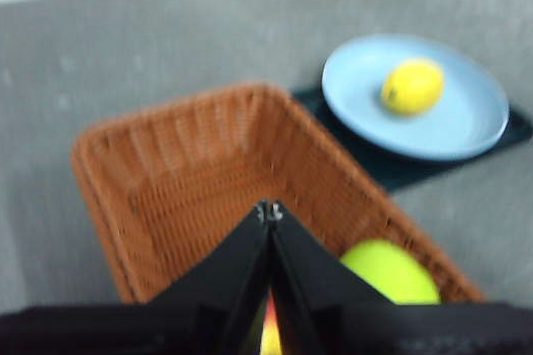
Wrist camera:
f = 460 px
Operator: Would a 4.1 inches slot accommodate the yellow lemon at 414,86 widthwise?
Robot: yes
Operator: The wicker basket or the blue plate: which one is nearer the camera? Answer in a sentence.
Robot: The wicker basket and the blue plate differ in depth, and the closer of them is the wicker basket.
